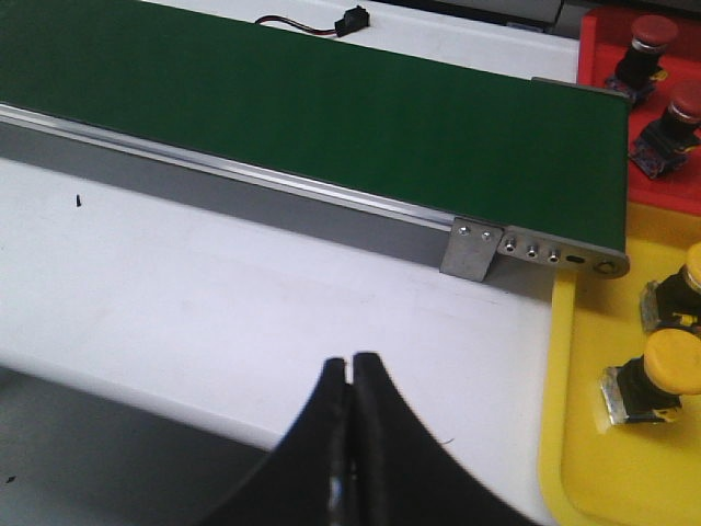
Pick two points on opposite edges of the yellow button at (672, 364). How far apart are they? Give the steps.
Actual size: about 3.6 cm
Opposite edges: (672, 329), (672, 393)
Apparent size = 393 - 329 = 64 px
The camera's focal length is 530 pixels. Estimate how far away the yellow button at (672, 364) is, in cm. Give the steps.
Depth = focal length * actual size / apparent size = 530 * 3.6 / 64 = 29.8 cm
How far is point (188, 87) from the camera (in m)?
0.424
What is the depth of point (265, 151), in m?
0.388
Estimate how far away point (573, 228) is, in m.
0.354
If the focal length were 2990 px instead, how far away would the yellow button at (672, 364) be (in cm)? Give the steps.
Depth = focal length * actual size / apparent size = 2990 * 3.6 / 64 = 168.2 cm
